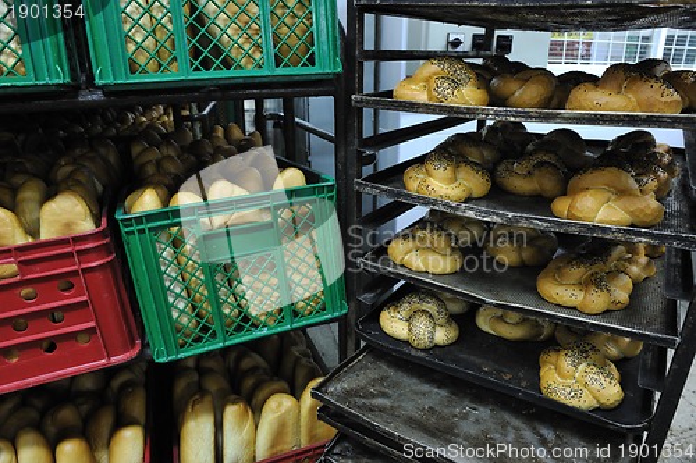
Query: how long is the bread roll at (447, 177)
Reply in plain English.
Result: It's about 15.1 centimetres long.
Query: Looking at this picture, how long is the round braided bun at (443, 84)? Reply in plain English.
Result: Around 14.2 centimetres, longest side.
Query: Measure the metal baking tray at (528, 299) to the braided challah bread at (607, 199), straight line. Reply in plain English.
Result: I get 21.0 centimetres.
